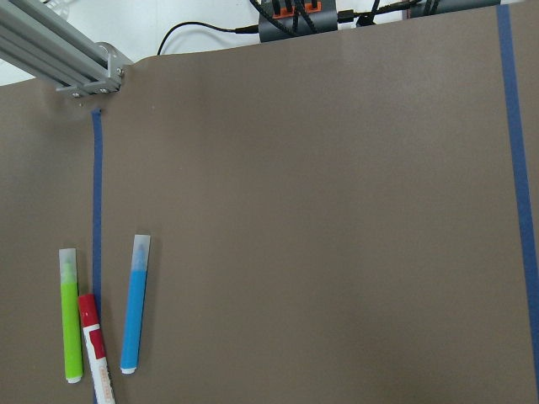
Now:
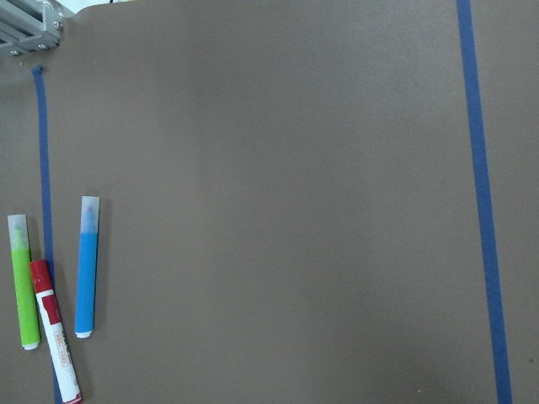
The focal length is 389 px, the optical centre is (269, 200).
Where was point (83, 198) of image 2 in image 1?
[136, 236]
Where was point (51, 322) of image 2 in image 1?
[97, 357]
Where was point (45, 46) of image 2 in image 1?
[106, 90]
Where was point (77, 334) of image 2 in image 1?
[122, 370]
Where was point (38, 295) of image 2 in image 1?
[85, 328]
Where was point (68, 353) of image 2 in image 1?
[111, 389]
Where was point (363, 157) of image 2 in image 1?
[411, 211]
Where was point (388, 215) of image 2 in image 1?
[436, 268]
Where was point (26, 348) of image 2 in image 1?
[69, 381]
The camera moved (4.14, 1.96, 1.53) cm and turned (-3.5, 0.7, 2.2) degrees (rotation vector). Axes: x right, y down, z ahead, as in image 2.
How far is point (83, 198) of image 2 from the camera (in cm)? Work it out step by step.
Same point in image 1: (136, 236)
Lens distortion: small
Without the rotation = (136, 236) rotated by (3.5, -0.7, -2.2) degrees = (132, 217)
Parallax in x = 132 - 83 = 49 px
Pixels from centre = 132 - 269 = -137 px
Depth = (focal length * move right - pixels from centre * move ahead) / parallax = (389 * 4.14 - (-137) * 1.53) / 49 = (1610.46 - (-209.61)) / 49 = 1820.07 / 49 = 37.1 cm
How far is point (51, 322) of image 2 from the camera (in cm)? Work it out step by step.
Same point in image 1: (97, 357)
Lens distortion: small
Without the rotation = (97, 357) rotated by (3.5, -0.7, -2.2) degrees = (101, 337)
Parallax in x = 101 - 51 = 50 px
Pixels from centre = 101 - 269 = -168 px
Depth = (focal length * move right - pixels from centre * move ahead) / parallax = (389 * 4.14 - (-168) * 1.53) / 50 = (1610.46 - (-257.04)) / 50 = 1867.5 / 50 = 37.4 cm
